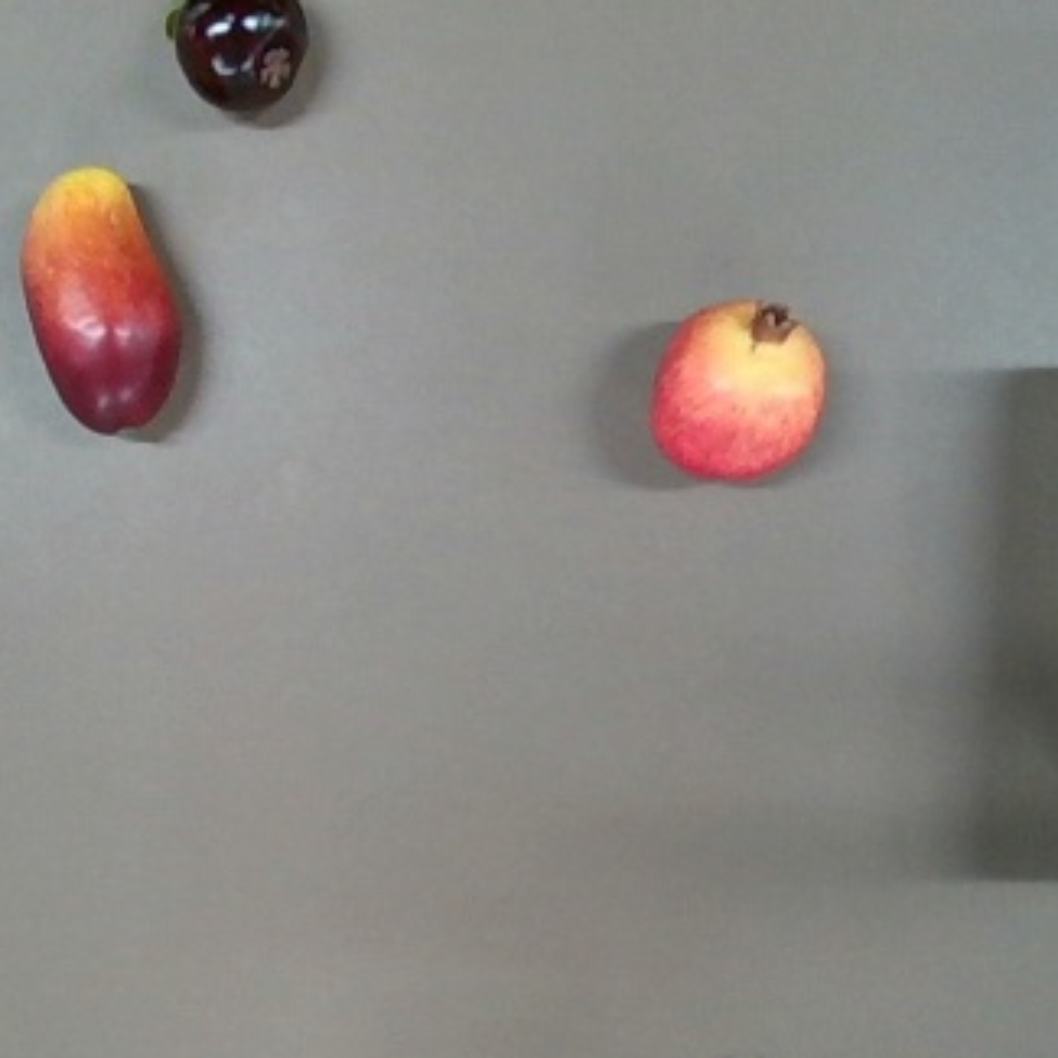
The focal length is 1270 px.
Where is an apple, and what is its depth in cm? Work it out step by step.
Pixel: (740, 372)
Edge pixels: (738, 301), (738, 480)
Size in the image = 480 - 301 = 179 px
True size: about 7.7 cm
Distance = focal length * true size / size in the image = 1270 * 7.7 / 179 = 54.6 cm
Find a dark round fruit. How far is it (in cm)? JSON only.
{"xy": [239, 30], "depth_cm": 55.8}
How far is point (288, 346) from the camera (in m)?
0.62
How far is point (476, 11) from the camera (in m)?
0.59
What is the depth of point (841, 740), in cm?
63.3
